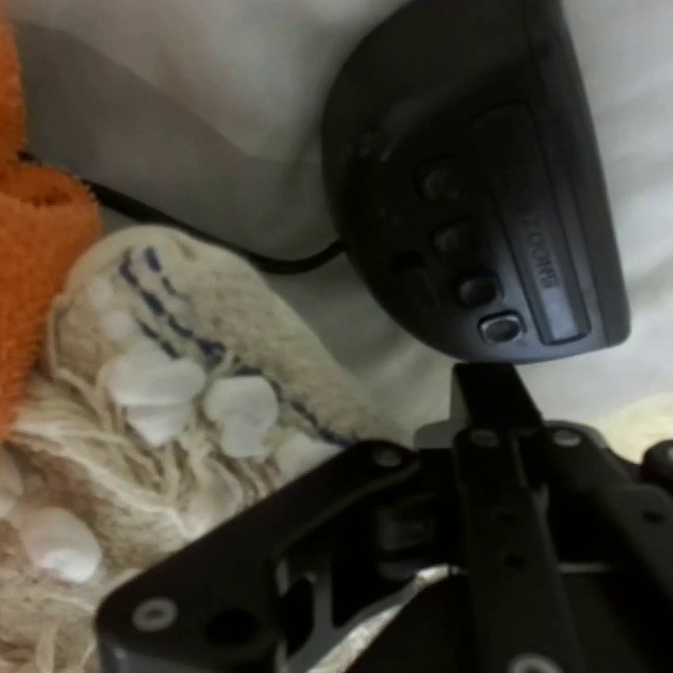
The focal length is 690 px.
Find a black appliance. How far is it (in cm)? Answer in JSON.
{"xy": [462, 171], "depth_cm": 14.7}
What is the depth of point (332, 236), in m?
0.189
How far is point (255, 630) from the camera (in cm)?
8.6
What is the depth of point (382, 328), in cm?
21.1
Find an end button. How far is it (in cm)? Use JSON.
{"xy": [502, 327], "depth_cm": 17.4}
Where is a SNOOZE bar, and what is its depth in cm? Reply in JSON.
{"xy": [542, 247], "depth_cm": 15.8}
